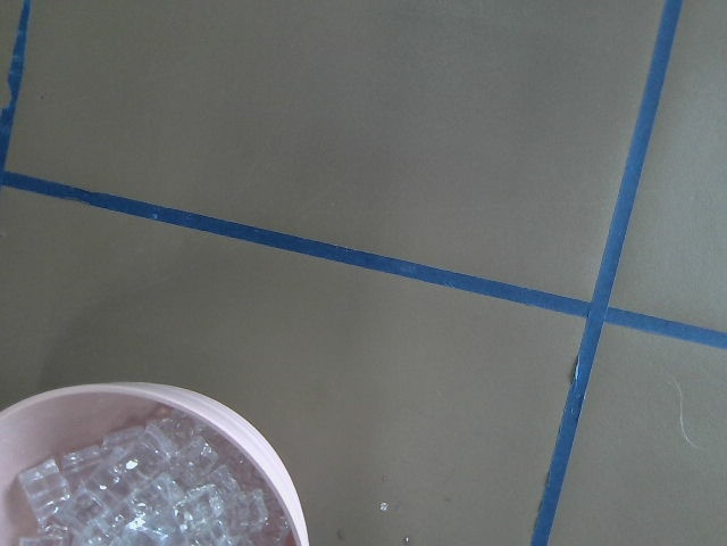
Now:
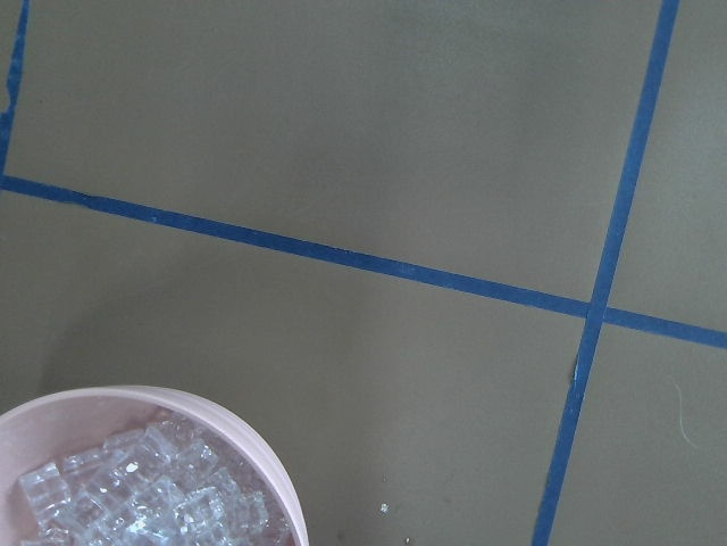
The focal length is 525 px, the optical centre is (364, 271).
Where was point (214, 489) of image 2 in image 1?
[213, 487]
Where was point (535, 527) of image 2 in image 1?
[535, 526]
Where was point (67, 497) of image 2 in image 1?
[66, 494]
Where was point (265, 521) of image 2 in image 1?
[264, 519]
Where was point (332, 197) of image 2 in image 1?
[333, 195]
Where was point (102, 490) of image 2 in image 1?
[102, 487]
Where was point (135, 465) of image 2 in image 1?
[135, 462]
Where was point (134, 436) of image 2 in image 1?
[134, 433]
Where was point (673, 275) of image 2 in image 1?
[674, 276]
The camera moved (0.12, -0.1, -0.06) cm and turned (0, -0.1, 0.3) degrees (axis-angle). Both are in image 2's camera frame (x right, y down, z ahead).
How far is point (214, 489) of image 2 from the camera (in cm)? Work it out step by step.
In image 1: (213, 487)
Lens distortion: small
Without the rotation = (213, 487) rotated by (0, 0.1, -0.3) degrees = (215, 488)
Disparity in x = 215 − 214 = 1 px, too small to triangulate
Depth by eye ≈ 30.3 cm
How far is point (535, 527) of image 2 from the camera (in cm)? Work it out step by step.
In image 1: (535, 526)
Lens distortion: small
Without the rotation = (535, 526) rotated by (0, 0.1, -0.3) degrees = (537, 525)
Disparity in x = 537 − 535 = 2 px, too small to triangulate
Depth by eye ≈ 33.7 cm
